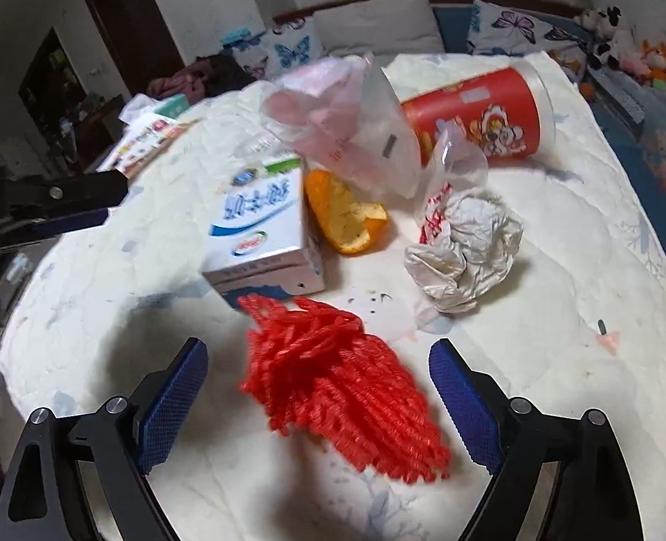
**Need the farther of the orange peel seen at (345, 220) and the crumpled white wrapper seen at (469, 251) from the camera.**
The orange peel

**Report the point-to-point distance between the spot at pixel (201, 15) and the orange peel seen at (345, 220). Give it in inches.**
89.3 inches

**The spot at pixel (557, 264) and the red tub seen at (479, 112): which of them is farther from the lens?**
The red tub seen at (479, 112)

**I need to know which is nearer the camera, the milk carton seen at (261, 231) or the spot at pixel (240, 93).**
The milk carton seen at (261, 231)

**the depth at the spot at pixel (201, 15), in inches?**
54.6 inches

